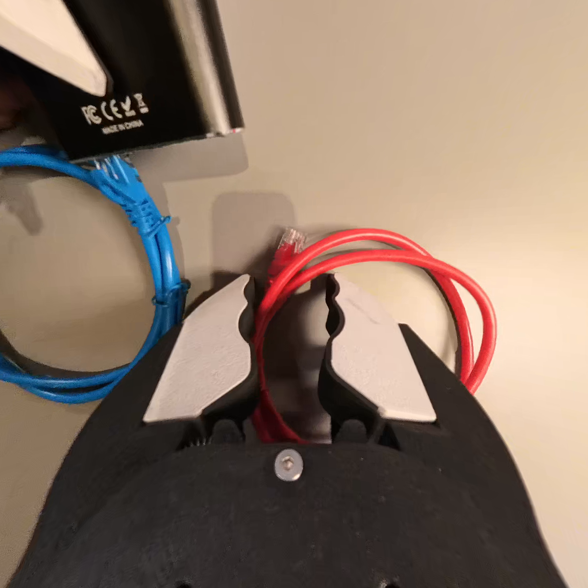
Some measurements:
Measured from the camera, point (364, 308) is 0.10 m away.
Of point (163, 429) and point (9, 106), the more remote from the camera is point (9, 106).
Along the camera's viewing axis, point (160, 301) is 0.13 m out.
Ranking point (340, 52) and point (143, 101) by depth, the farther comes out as point (340, 52).
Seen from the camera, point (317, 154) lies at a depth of 0.14 m.
